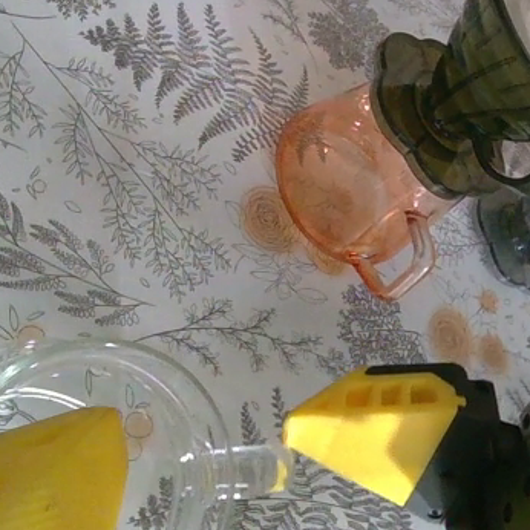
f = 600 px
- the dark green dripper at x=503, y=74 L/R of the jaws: right
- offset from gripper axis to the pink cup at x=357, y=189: 1.9 centimeters to the right, 8.3 centimeters down
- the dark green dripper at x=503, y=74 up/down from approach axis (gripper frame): 1.8 centimeters up
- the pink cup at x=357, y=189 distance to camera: 38.6 centimeters
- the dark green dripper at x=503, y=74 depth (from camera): 23.7 centimeters
